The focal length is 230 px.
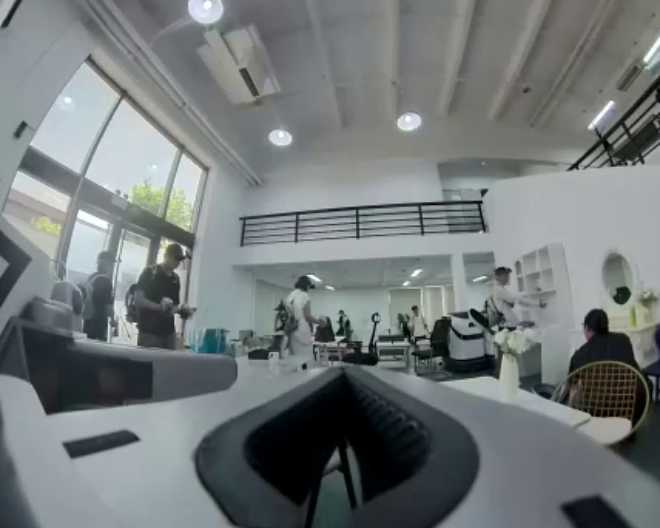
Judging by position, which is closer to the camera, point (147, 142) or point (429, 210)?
point (147, 142)

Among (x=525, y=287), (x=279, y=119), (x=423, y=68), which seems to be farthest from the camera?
(x=279, y=119)

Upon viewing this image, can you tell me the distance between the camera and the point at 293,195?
5947 millimetres

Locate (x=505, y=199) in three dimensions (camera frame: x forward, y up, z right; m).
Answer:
(3.582, 1.182, 3.249)

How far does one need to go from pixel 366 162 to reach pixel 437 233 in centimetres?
258.8

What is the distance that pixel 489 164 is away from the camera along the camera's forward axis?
18.885 ft

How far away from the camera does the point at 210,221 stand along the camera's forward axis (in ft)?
16.117

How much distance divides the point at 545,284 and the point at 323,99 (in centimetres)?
593.8

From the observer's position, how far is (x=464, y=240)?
4535mm

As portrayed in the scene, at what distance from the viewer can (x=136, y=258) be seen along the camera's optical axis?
3355 mm

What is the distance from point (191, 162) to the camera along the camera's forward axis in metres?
4.622

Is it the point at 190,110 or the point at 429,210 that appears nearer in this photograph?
the point at 190,110

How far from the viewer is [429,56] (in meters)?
3.731

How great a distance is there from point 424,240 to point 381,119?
11.860 feet

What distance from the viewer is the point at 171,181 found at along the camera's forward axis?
4019 millimetres

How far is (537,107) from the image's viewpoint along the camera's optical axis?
4088mm

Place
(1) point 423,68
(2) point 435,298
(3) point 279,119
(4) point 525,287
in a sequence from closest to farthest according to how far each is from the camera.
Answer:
(4) point 525,287 < (1) point 423,68 < (3) point 279,119 < (2) point 435,298

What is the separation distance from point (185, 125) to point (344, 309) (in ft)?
25.314

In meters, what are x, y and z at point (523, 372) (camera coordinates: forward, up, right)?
(2.567, -1.604, 2.763)

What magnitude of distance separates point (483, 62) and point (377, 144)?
3.309 m

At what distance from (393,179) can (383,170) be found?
38.3 cm

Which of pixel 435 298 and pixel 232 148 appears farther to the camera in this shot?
pixel 435 298

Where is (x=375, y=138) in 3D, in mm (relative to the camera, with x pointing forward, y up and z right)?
(5694, 3385, 1200)
